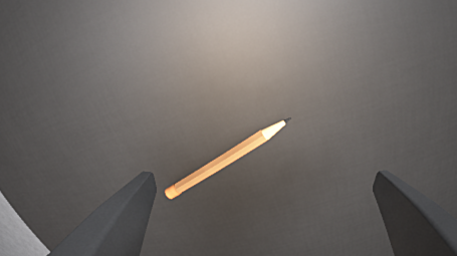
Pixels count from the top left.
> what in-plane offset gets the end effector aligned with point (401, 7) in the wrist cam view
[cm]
right: 11.0 cm, up: 8.0 cm
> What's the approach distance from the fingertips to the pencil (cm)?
8.8 cm
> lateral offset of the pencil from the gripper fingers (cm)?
left: 2.7 cm
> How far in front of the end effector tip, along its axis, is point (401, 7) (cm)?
9.9 cm
